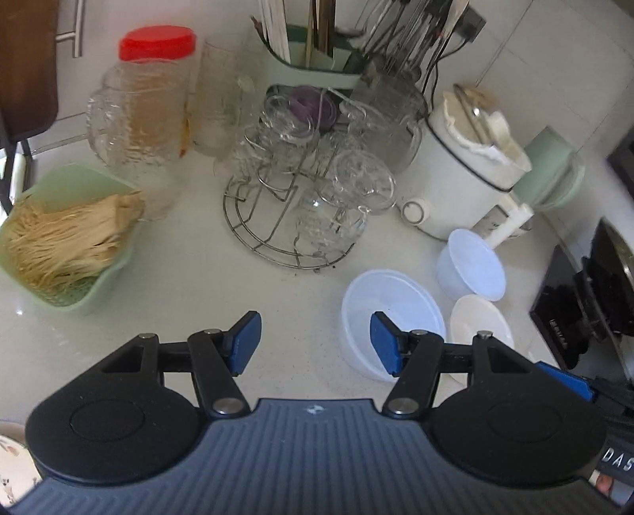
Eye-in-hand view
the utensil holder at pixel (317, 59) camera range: 35.2 centimeters.
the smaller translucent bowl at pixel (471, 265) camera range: 42.2 centimeters.
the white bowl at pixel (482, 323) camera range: 34.0 centimeters.
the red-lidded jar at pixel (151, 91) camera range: 22.6 centimeters.
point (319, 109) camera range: 27.4 centimeters.
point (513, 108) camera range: 73.7 centimeters.
